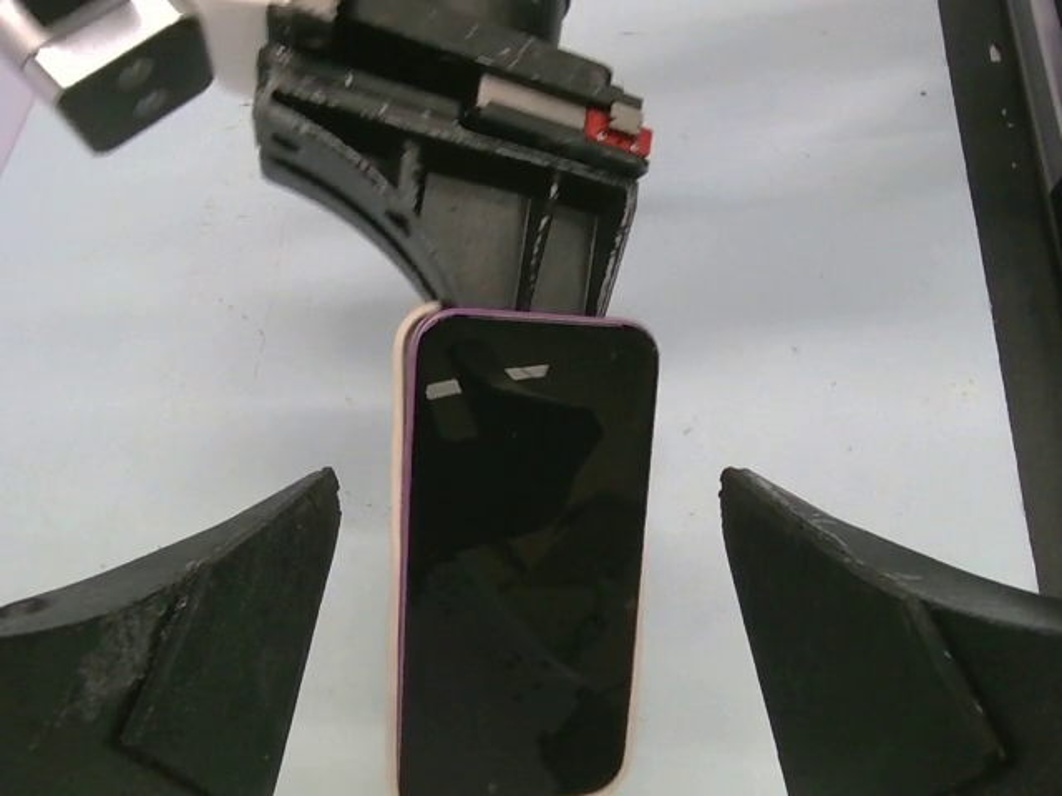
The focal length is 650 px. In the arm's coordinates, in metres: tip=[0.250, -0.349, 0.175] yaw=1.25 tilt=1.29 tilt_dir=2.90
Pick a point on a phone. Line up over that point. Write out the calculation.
Phone: at (525, 430)
Spot straight below the gripper: (562, 511)
Offset right in the picture: about -0.006 m
Offset up in the picture: about 0.019 m
Picture right, in the arm's axes = (cos(yaw), sin(yaw)) = (cos(1.25), sin(1.25)) = (0.315, 0.949)
Picture up, in the arm's axes = (-sin(yaw), cos(yaw)) = (-0.949, 0.315)
Move = offset right * picture right + offset up * picture up = -0.006 * (0.315, 0.949) + 0.019 * (-0.949, 0.315) = (-0.020, 0.000) m
Target = tip + move = (0.250, -0.349) + (-0.020, 0.000) = (0.230, -0.349) m
Distance to move = sqrt((-0.020)^2 + 0.000^2) = 0.02000 m
Lined up to begin with (within 0.02 m)? 0.02000 >= 0.02, so no
